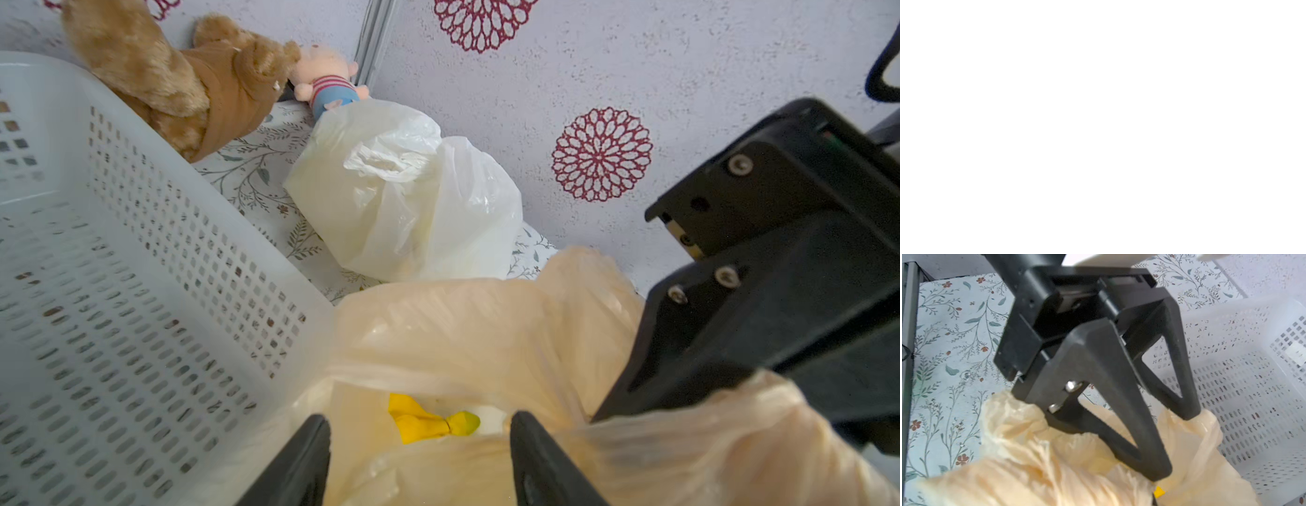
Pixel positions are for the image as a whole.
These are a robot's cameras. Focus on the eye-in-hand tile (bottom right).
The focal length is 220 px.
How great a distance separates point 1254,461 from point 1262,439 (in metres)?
0.044

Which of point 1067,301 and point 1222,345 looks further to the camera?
point 1222,345

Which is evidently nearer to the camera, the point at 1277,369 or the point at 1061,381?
the point at 1061,381

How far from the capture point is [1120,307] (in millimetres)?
111

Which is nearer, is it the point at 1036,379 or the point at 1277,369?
the point at 1036,379

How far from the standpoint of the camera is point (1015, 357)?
0.377ft

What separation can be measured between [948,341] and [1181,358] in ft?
1.498

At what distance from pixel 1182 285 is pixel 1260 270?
19.5cm

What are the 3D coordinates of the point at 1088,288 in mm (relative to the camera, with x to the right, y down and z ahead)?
(-7, -42, 111)

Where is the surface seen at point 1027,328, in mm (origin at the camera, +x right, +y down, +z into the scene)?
(-32, -21, 103)

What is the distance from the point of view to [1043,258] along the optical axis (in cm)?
12.0

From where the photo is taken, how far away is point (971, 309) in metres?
0.490

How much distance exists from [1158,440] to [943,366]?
437mm

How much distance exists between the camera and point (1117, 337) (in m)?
0.099

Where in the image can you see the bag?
[1048,493]

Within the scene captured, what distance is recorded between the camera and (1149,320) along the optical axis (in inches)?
5.77

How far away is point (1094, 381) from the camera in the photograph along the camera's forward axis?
3.80 inches

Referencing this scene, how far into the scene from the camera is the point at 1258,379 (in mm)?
391
